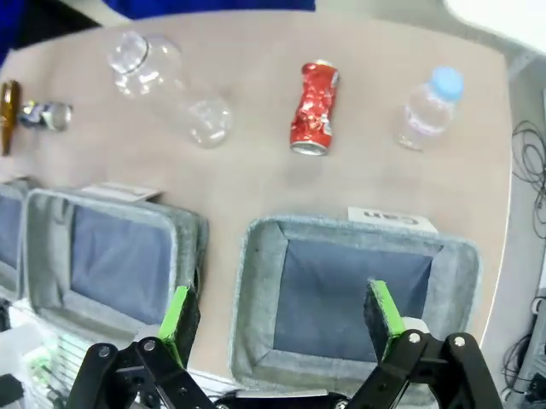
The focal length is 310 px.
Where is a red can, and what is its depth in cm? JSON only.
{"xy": [312, 108], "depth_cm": 38.8}
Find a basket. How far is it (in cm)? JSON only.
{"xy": [256, 290], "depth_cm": 40.9}
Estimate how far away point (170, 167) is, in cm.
45.7
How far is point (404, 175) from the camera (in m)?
0.402
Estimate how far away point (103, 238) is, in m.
0.465
